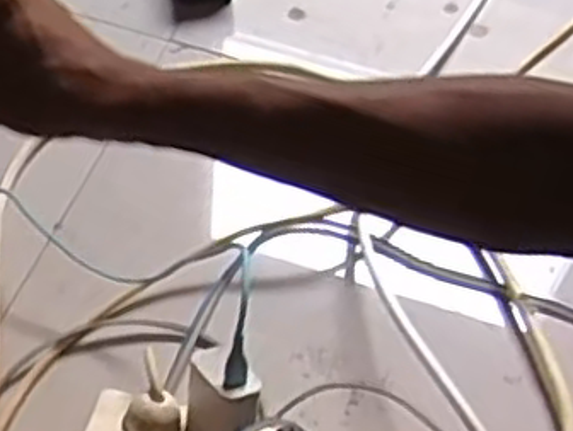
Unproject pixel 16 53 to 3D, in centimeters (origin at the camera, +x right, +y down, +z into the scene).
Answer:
(-12.9, -7.8, 47.5)

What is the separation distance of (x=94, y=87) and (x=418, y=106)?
0.154 metres

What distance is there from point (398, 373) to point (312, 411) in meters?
0.075

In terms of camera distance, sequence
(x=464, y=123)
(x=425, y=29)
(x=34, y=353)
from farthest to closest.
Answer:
1. (x=425, y=29)
2. (x=34, y=353)
3. (x=464, y=123)

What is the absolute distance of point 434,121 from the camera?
0.468 m

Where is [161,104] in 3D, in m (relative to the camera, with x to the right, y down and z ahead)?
(-0.061, -0.054, 0.491)

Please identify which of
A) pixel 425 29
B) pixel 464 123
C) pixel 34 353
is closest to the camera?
pixel 464 123

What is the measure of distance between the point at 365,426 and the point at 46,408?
226mm

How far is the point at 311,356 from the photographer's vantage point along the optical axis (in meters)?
0.760

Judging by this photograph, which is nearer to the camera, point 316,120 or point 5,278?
point 316,120

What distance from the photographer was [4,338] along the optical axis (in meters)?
0.742

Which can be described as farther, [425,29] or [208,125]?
[425,29]

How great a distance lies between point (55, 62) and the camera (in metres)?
0.480

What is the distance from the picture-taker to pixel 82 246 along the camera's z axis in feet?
2.653

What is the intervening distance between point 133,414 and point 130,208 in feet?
0.751

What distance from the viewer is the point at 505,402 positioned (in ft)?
2.471

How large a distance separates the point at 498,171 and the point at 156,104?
16.3 cm

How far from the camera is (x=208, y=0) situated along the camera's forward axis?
99.5cm

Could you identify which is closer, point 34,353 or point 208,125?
point 208,125

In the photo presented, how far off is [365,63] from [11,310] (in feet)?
1.488

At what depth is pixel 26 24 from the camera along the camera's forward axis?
479mm

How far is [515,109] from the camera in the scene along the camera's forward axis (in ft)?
1.511

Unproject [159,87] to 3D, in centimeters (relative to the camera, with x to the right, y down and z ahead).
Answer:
(-6.2, -6.2, 49.0)
